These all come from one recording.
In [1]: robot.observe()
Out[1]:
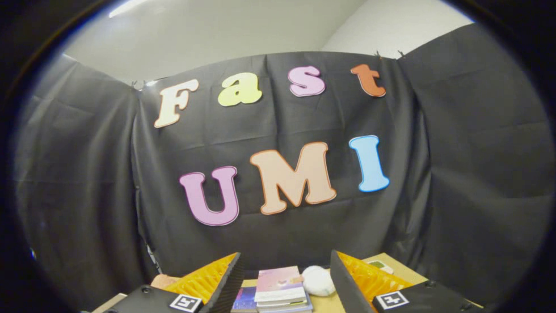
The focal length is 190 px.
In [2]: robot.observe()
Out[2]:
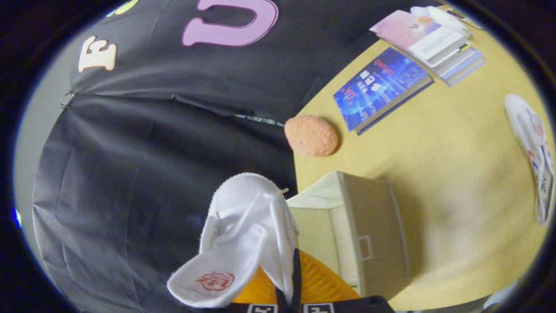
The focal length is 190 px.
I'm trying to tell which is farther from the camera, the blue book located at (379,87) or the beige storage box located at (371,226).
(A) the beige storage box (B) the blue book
(B)
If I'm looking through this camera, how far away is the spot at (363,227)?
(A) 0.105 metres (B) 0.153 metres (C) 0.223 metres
(C)
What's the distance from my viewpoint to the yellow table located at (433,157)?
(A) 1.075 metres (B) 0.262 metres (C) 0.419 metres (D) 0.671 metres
(B)
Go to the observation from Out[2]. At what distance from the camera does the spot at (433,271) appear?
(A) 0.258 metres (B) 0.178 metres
(B)
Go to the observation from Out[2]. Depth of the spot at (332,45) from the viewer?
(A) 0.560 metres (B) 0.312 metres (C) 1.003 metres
(A)
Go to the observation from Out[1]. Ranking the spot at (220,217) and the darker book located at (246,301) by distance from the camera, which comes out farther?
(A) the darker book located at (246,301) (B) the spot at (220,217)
(B)
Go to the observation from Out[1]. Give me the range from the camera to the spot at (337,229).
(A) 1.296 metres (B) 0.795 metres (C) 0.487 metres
(B)
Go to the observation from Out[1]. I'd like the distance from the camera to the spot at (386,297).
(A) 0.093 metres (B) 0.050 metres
(B)
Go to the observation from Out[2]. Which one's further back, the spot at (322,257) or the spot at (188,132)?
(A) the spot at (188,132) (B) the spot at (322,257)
(A)
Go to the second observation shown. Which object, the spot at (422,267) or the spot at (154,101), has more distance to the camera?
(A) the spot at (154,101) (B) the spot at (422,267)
(A)
